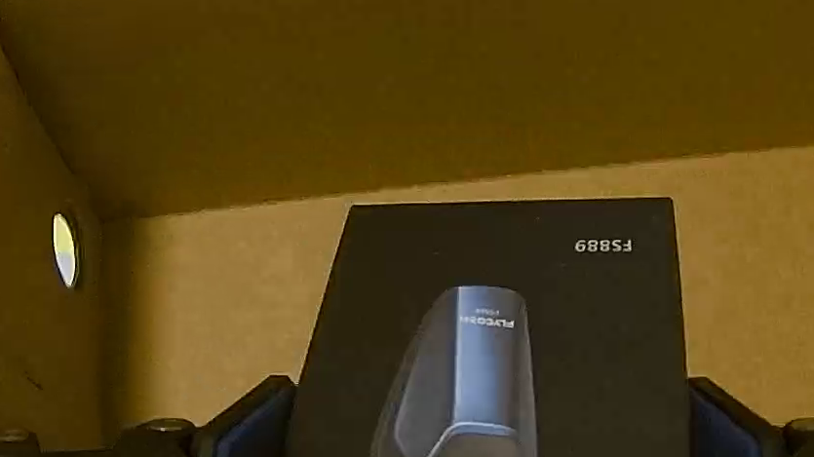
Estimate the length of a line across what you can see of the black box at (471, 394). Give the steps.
True size ~ 7.3 cm
Edges: (297, 398), (686, 391)
Apparent size = sqrt((686 - 297)**2 + (398 - 391)**2) = 389 px
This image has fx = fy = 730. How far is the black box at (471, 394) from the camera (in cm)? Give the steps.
Distance = focal length * true size / apparent size = 730 * 7.3 / 389 = 13.7 cm
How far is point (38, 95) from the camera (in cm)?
18.6
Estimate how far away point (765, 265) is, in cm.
26.8
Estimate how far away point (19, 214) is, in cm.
17.0
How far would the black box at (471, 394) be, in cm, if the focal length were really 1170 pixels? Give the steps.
Distance = focal length * true size / apparent size = 1170 * 7.3 / 389 = 22.0 cm
